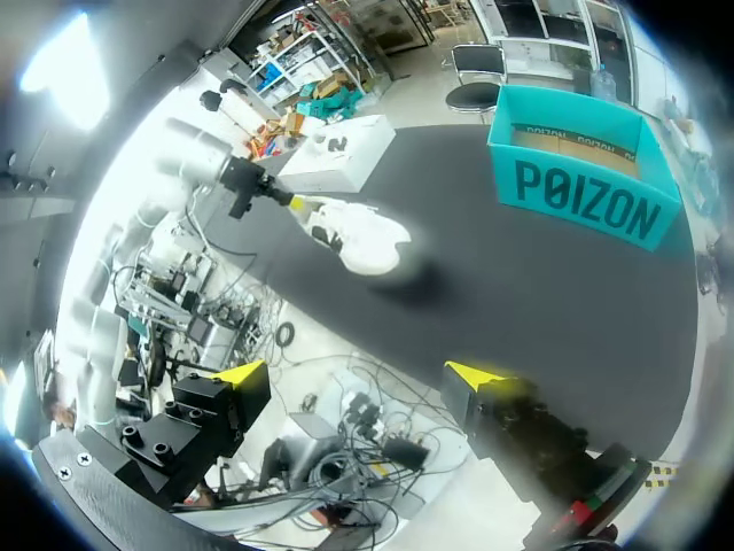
1. For this image, determine the depth of point (281, 383). Answer in a sentence.
The depth of point (281, 383) is 1.55 m.
2. Measure how much further back point (415, 109) is relative to point (537, 371). Answer in a sentence.
Along the optical axis, point (415, 109) is offset behind point (537, 371) by 1.88 m.
3. Say how much deeper point (377, 457) sits than point (380, 184). Answer in a sentence.
Point (377, 457) is farther from the camera than point (380, 184) by 0.23 m.
4. Find the distance between point (398, 100) and point (281, 383). Answer in a sentence.
Point (281, 383) lies at a distance from point (398, 100) of about 3.32 m.
5. Find the distance between point (537, 371) and point (377, 457). Answer in a sentence.
Between point (537, 371) and point (377, 457), the distance is 0.93 m.
